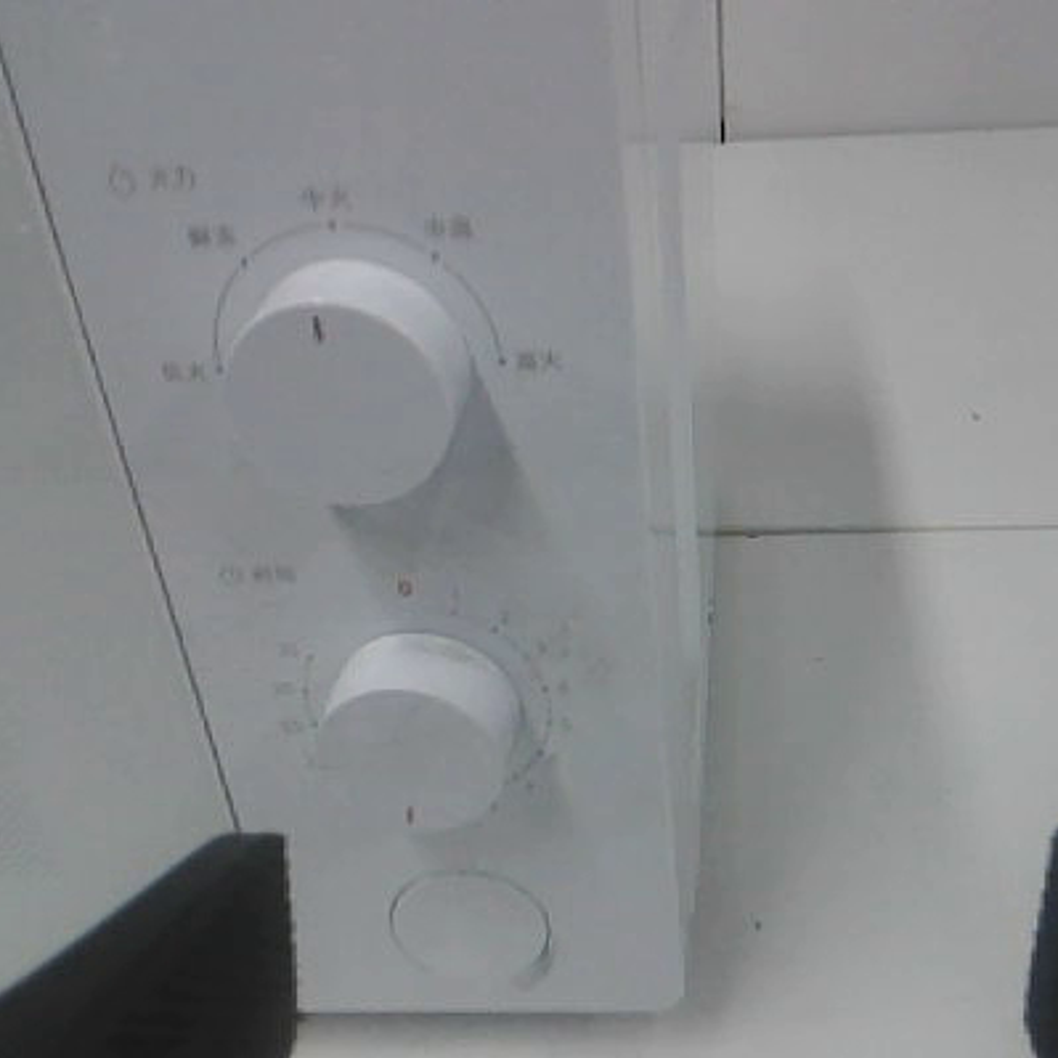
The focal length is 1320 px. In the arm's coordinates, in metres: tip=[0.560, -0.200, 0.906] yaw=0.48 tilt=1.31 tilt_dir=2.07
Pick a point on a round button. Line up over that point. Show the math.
Round button: pixel (468, 924)
Where the gripper would land: below the image
Error right in the image ~ -0.045 m
Error up in the image ~ 0.119 m
Image right, in the arm's axes = (cos(yaw), sin(yaw)) = (cos(0.48), sin(0.48)) = (0.887, 0.462)
Image up, in the arm's axes = (-sin(yaw), cos(yaw)) = (-0.462, 0.887)
Move = error right * image right + error up * image up = -0.045 * (0.887, 0.462) + 0.119 * (-0.462, 0.887) = (-0.095, 0.085) m
Target = tip + move = (0.560, -0.200) + (-0.095, 0.085) = (0.465, -0.115) m
Length of the move = sqrt((-0.095)**2 + 0.085**2) = 0.127 m
Already lined up (within 0.02 m)? 0.127 >= 0.02, so no
